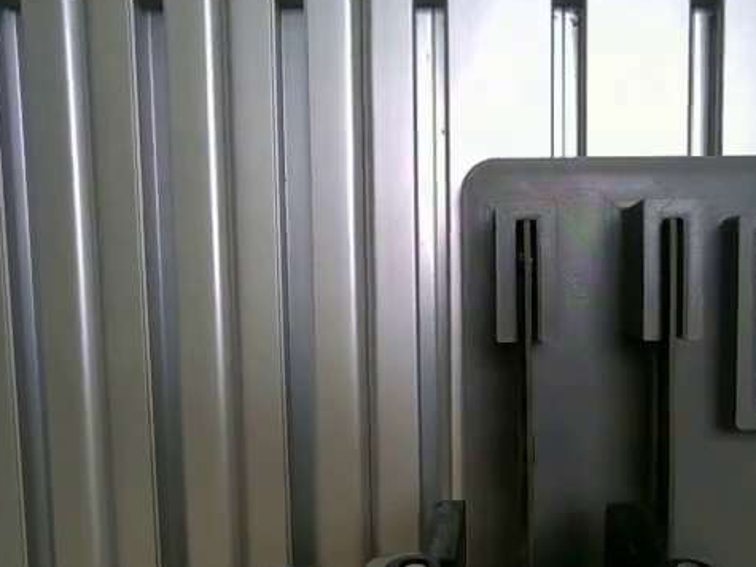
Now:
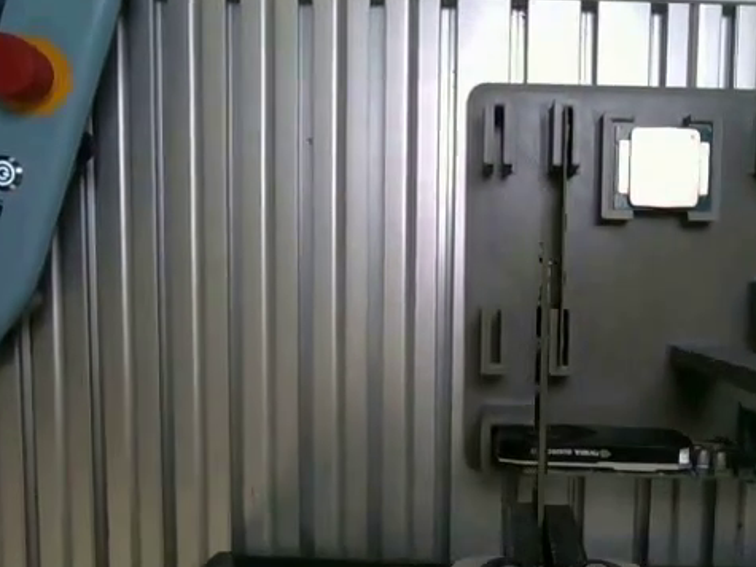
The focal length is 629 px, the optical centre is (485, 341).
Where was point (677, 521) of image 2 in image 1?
out of view
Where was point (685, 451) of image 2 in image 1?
out of view
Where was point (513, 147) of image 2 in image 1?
[555, 285]
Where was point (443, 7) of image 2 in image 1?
[419, 6]
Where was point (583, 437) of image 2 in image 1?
out of view
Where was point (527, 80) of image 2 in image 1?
[584, 147]
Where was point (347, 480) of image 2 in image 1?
out of view
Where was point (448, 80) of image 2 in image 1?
[429, 145]
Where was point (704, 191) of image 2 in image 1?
out of view
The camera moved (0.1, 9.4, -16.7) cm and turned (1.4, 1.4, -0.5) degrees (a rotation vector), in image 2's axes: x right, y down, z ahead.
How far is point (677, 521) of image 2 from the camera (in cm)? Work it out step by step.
In image 1: out of view, so can't triangulate
Depth by eye ~ 37.3 cm
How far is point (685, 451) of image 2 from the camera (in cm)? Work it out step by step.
In image 1: out of view, so can't triangulate
Depth by eye ~ 28.6 cm
